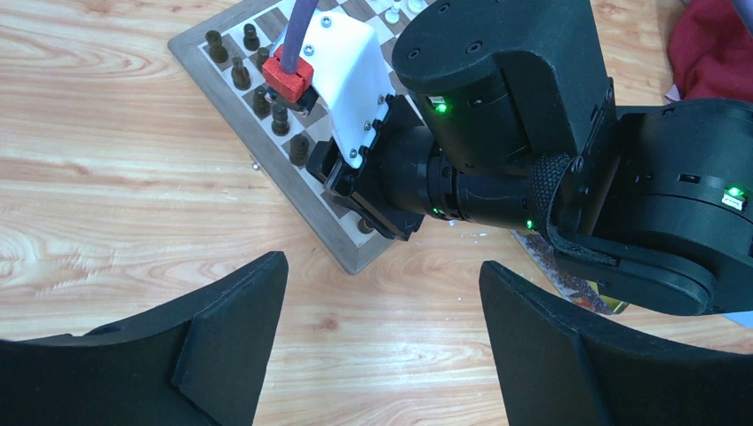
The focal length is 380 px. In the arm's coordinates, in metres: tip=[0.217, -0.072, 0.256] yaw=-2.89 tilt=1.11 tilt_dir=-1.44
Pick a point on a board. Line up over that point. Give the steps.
Board: at (353, 248)
Spot straight below the gripper: (322, 286)
Offset right in the picture ≈ 0.027 m
Offset up in the picture ≈ 0.036 m
Picture right, in the arm's axes = (cos(yaw), sin(yaw)) = (cos(-2.89), sin(-2.89)) = (-0.969, -0.249)
Picture up, in the arm's axes = (-sin(yaw), cos(yaw)) = (0.249, -0.969)
Move = offset right × picture right + offset up × picture up = 0.027 × (-0.969, -0.249) + 0.036 × (0.249, -0.969) = (-0.017, -0.042) m
Target = tip + move = (0.217, -0.072) + (-0.017, -0.042) = (0.200, -0.114) m
Length of the move = √((-0.017)² + (-0.042)²) = 0.045 m
Already lined up (within 0.02 m)? 0.045 ≥ 0.02, so no
